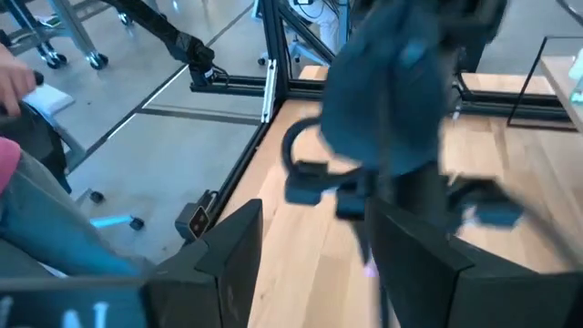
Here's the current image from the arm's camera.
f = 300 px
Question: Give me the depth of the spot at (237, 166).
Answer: 61.4 cm

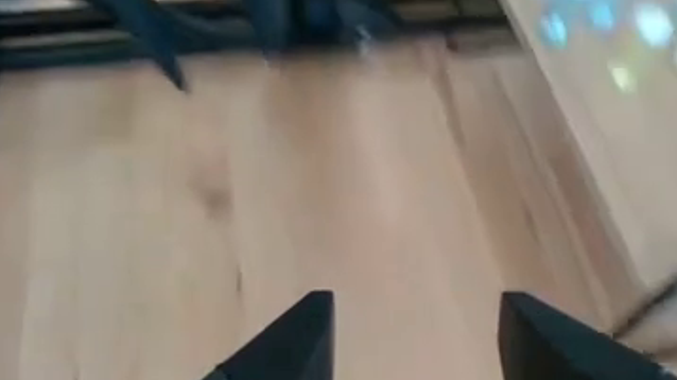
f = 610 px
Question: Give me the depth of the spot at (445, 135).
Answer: 66.0 cm

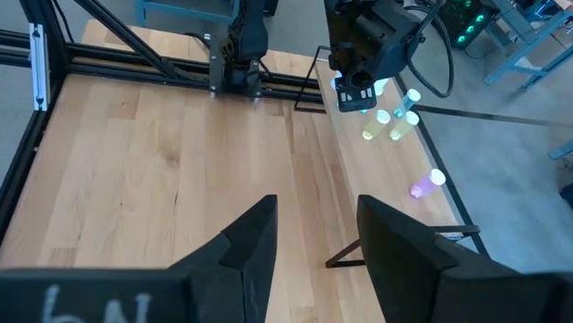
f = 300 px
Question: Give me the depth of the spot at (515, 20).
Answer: 297.9 cm

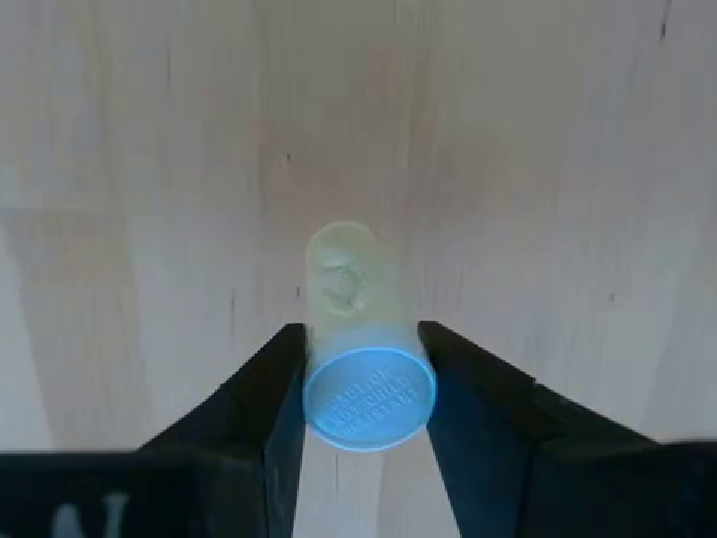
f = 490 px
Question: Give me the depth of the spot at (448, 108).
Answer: 14.8 cm

